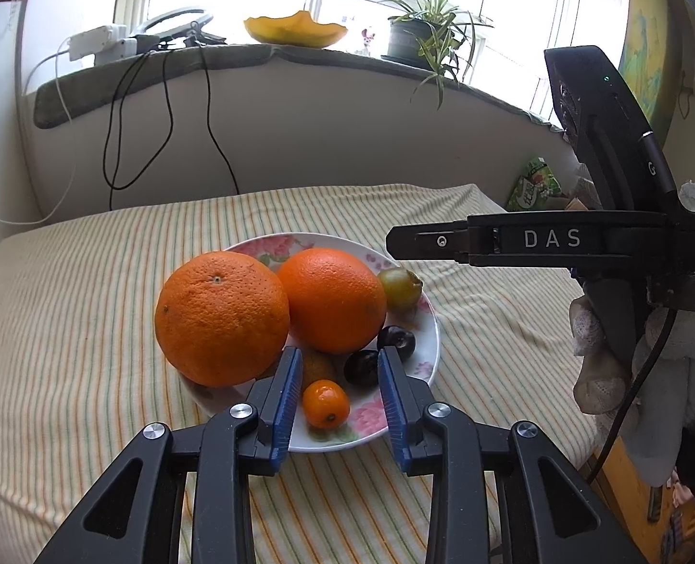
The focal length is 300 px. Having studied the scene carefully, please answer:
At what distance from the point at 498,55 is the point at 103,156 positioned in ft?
6.02

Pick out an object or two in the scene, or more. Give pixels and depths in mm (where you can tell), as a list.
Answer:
- green-brown fruit [400, 288]: 196 mm
- small kumquat [325, 404]: 134 mm
- yellow bowl [293, 30]: 327 mm
- potted plant [418, 32]
- flowered white plate [424, 325]: 199 mm

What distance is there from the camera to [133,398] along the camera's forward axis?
5.69 inches

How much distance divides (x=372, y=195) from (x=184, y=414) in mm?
339

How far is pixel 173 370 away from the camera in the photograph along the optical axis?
6.69 inches

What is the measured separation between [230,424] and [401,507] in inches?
4.92

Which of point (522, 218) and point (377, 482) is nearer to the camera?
point (522, 218)

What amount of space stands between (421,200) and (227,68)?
1.168ft

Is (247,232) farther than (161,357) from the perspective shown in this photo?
Yes

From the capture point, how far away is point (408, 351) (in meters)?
0.17

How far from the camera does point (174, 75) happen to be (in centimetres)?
29.6

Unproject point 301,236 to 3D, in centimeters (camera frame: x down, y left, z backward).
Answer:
(-3.9, 3.9, -24.9)

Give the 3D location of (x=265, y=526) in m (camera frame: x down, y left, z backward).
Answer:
(0.129, 0.042, -0.111)

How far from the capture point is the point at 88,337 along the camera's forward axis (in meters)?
0.17

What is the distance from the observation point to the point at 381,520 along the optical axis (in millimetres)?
124

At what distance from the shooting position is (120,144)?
315mm

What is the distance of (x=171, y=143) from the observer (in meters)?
0.36

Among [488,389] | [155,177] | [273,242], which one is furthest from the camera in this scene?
[155,177]
